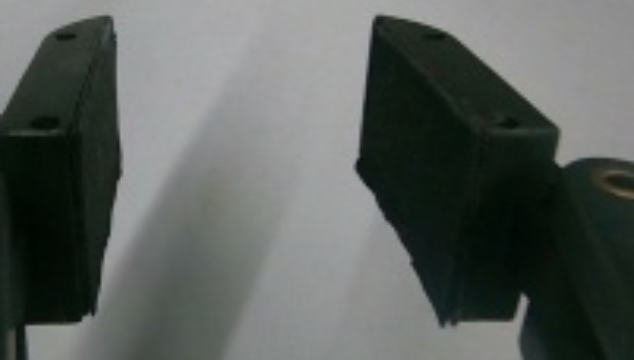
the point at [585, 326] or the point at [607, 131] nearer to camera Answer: point at [585, 326]
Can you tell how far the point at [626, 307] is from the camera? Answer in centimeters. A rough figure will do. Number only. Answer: 7
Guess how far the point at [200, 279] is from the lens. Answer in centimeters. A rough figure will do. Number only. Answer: 12
